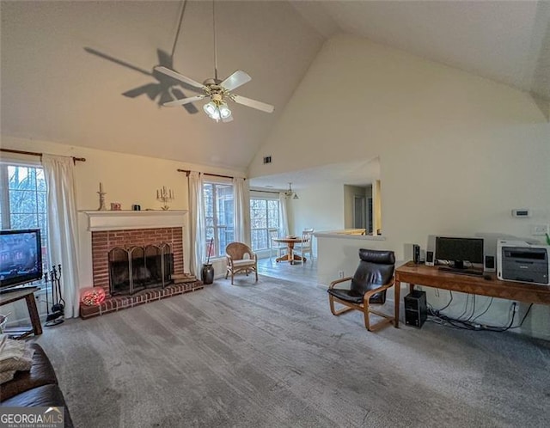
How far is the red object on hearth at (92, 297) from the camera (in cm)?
375.6
